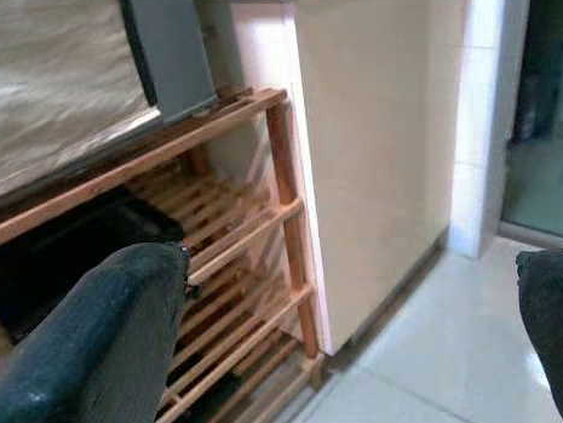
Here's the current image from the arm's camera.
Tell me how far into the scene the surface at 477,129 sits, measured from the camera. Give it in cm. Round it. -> 103 centimeters.
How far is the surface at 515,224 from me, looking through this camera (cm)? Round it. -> 124 centimeters.
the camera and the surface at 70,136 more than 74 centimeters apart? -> No.
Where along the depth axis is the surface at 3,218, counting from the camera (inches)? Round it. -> 19 inches.
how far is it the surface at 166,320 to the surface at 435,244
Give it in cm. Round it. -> 121 centimeters.
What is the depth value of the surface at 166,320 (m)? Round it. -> 0.09 meters.
